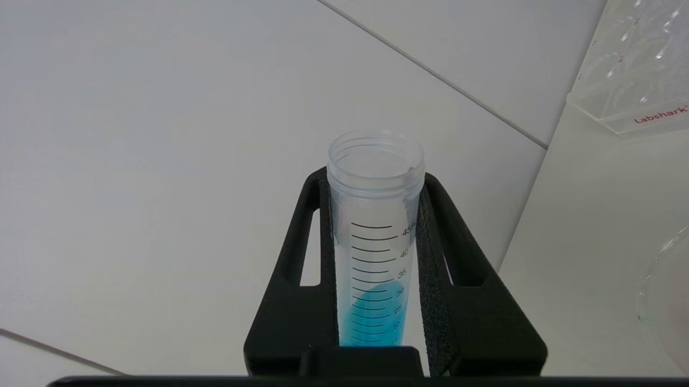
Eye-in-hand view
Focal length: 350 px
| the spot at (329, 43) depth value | 0.363m |
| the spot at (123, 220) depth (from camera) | 0.301m |
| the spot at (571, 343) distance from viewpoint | 0.287m |
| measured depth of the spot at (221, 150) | 0.327m |
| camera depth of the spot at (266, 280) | 0.332m |
